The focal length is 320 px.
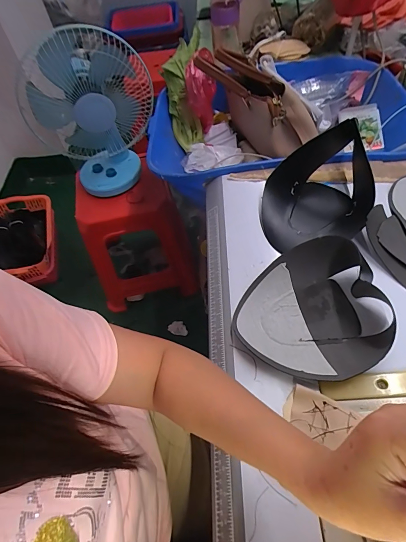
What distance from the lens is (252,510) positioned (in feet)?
1.163

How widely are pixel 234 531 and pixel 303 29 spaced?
3.700 ft

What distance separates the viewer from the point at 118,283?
1263 mm

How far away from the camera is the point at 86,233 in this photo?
1071 mm

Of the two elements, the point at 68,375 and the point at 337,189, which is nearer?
the point at 68,375

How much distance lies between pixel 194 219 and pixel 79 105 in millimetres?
873

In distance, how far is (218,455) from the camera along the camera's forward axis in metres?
0.400

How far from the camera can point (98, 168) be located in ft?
3.527

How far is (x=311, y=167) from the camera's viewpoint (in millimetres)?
600

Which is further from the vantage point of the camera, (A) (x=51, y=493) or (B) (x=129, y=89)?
(B) (x=129, y=89)

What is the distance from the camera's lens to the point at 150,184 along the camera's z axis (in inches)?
41.64

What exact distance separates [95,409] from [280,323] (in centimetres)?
27.5

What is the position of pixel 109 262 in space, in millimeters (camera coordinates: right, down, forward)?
(-344, -33, 1192)

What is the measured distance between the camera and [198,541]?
19.83 inches

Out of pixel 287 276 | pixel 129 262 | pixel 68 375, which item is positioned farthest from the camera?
pixel 129 262

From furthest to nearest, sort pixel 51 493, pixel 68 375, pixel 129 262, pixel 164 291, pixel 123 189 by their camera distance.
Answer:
1. pixel 129 262
2. pixel 164 291
3. pixel 123 189
4. pixel 68 375
5. pixel 51 493

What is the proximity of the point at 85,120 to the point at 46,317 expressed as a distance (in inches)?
28.60

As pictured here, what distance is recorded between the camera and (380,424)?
189 mm

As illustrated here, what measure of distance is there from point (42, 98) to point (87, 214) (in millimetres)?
374

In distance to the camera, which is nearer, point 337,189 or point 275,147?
point 337,189

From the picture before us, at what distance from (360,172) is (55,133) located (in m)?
0.767

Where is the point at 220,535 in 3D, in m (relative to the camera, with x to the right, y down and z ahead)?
(0.019, 0.294, 0.360)

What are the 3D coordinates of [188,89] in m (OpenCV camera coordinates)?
(-0.036, -0.456, 0.812)
